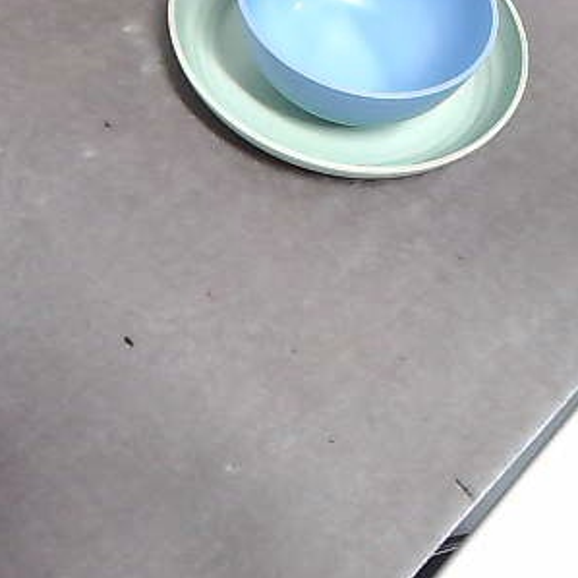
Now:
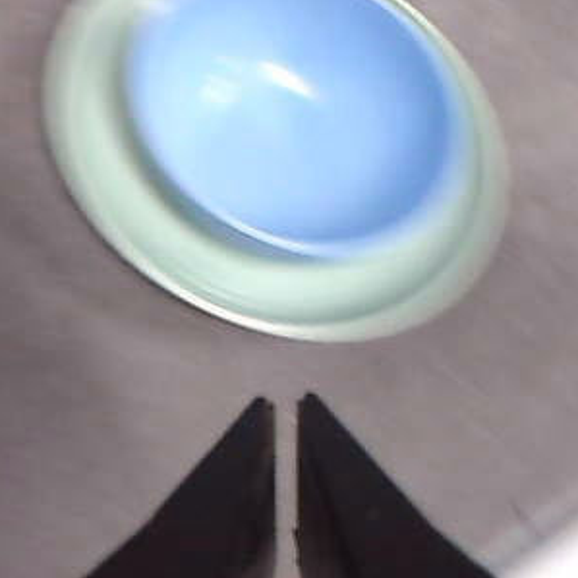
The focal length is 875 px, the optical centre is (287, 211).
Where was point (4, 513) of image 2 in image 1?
out of view
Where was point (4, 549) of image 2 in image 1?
out of view
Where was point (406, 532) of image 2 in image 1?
on the gripper
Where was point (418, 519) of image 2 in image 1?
on the gripper
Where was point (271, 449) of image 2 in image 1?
on the gripper
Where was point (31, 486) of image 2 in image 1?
out of view
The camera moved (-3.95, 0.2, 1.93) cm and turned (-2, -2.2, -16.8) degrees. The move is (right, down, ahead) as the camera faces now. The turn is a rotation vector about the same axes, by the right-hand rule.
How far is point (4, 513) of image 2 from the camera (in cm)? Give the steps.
Match in image 1: out of view, so can't triangulate
Depth by eye ≈ 31.1 cm
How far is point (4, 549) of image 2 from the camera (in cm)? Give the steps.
Match in image 1: out of view, so can't triangulate
Depth by eye ≈ 30.6 cm
